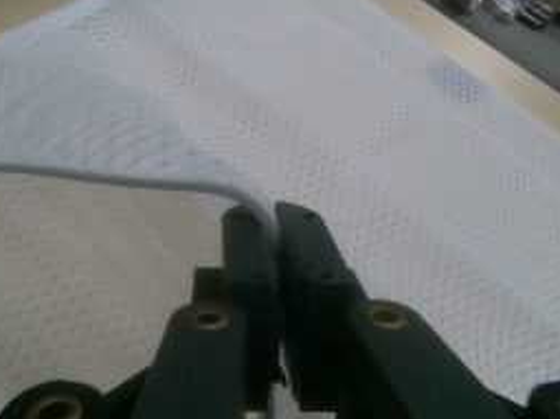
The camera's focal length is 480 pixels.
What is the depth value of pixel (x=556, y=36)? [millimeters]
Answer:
1988mm.
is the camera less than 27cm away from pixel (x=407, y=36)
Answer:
No.
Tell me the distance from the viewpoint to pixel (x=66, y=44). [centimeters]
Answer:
27.1cm.
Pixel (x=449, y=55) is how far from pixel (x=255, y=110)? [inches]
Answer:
7.5in.
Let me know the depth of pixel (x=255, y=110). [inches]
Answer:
11.4in.
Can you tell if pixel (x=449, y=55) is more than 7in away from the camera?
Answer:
Yes.
